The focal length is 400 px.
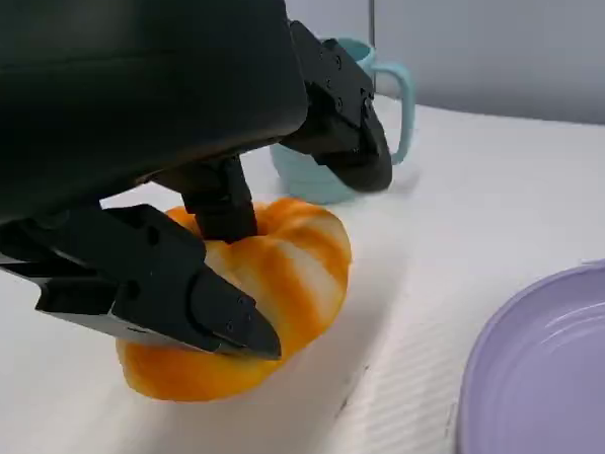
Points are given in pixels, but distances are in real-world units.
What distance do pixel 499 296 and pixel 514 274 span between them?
23 millimetres

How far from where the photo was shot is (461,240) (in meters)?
0.26

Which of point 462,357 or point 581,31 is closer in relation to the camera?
point 462,357

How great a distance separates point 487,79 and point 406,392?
0.34m

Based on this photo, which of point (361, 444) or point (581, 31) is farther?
point (581, 31)

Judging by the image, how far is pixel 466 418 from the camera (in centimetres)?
15.7

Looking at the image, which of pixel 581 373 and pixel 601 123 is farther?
pixel 601 123

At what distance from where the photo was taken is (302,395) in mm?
194

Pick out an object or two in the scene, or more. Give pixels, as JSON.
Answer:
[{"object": "bread", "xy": [308, 283]}]

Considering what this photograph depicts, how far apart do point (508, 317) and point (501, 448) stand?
5.9cm

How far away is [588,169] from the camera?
1.039ft

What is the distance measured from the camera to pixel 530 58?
372mm

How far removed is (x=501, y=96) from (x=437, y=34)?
91 mm

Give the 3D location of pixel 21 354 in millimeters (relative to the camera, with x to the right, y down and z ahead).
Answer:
(-165, 75, 235)

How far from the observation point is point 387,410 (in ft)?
0.59

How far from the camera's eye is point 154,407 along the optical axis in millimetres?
201

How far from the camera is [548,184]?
30.5cm

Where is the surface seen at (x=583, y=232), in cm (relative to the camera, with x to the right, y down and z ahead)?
(18.8, 0.4, 26.0)
